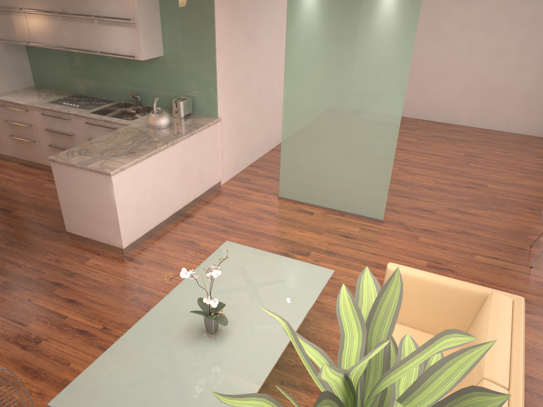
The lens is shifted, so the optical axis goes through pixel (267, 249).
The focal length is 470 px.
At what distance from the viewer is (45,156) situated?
6233mm

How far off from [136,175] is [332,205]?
2.30m

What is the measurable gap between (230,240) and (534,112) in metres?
6.33

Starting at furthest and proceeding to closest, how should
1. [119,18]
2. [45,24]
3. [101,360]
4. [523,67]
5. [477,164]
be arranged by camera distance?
1. [523,67]
2. [477,164]
3. [45,24]
4. [119,18]
5. [101,360]

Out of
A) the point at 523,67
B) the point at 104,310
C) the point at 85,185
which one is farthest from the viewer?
the point at 523,67

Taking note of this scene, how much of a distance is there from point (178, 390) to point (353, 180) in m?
3.49

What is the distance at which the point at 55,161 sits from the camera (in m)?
4.38

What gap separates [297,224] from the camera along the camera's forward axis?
528 centimetres

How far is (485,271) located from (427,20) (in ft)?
18.2

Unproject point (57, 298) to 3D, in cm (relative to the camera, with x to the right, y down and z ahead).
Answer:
(-182, 43, 405)

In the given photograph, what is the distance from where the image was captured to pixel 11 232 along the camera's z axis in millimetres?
4964

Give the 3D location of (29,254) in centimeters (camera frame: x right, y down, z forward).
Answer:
(-235, 6, 461)

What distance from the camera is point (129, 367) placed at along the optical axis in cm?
264

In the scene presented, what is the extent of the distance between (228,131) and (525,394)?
433cm

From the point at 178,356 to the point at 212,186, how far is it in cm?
350

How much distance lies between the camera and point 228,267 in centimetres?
352

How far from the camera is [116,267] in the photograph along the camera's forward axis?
175 inches

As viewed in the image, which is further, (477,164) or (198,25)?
(477,164)

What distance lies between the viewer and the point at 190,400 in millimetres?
2457

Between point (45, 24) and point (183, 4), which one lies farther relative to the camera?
point (45, 24)

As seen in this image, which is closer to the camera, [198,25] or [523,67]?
[198,25]

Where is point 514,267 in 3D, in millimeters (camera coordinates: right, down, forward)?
(2449, 183, 4649)

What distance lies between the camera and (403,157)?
7172 mm
